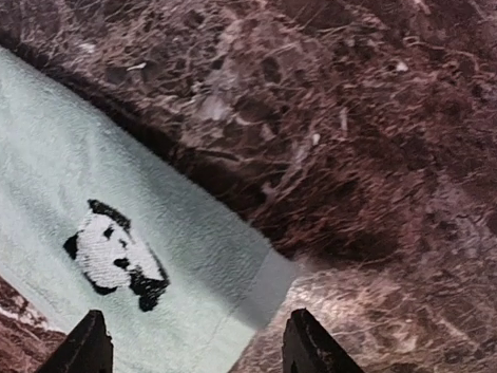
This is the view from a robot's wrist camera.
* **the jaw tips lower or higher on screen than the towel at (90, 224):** lower
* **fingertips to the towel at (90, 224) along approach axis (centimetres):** 6.6
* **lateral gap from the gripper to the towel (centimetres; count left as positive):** 5.0
